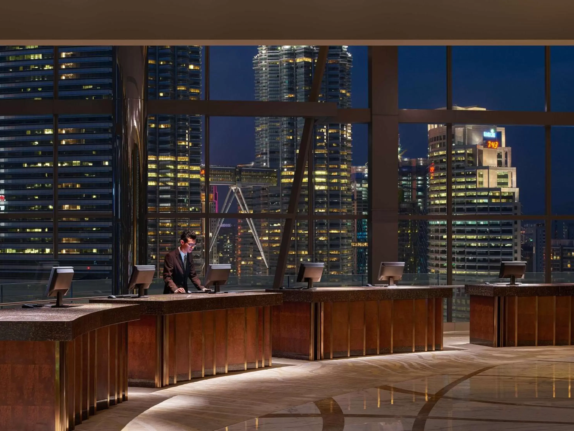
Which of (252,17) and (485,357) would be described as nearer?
(252,17)

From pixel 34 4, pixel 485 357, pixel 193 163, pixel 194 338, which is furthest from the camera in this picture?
pixel 193 163

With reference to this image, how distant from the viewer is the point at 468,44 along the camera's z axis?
6.76 meters

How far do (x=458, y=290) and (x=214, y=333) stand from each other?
5.85 m

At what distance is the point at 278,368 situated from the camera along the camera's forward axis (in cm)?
874

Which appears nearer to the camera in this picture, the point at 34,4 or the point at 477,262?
the point at 34,4

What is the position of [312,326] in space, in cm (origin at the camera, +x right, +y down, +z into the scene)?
(33, 142, 941)

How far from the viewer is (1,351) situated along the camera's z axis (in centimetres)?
550

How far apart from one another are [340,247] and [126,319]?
720cm

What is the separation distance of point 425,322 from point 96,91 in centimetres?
889

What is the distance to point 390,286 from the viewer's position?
10187 millimetres

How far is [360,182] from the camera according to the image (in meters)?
13.6

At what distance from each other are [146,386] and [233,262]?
607 cm

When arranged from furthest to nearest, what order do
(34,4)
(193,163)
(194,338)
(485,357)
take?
(193,163) → (485,357) → (194,338) → (34,4)

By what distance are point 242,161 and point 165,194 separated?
5.15ft

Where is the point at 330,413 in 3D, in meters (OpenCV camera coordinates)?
(0.38, 1.70, 6.31)

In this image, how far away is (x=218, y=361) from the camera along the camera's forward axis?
8266 millimetres

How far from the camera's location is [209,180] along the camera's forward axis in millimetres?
13102

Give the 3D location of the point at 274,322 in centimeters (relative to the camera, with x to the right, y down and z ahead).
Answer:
(-16, 142, 977)

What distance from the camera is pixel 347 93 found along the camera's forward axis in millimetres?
13757

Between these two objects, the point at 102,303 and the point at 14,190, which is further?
the point at 14,190

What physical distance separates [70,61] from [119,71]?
397cm

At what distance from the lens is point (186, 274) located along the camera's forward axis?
8.98 m
